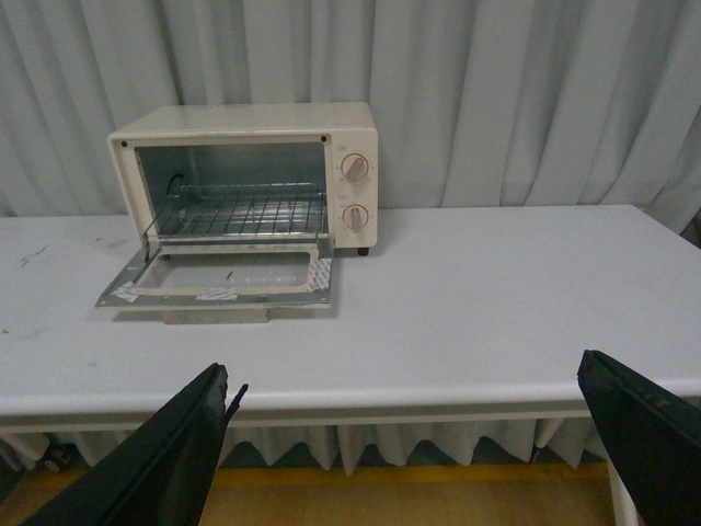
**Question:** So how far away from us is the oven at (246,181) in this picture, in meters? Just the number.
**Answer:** 0.763

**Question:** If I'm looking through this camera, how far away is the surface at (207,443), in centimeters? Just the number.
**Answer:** 8.8

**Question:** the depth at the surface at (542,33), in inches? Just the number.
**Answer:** 27.2

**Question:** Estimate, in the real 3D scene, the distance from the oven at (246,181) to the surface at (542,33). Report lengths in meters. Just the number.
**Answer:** 0.542

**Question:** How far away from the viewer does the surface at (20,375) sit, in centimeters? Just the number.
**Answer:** 46.3

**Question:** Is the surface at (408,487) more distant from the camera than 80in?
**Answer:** no

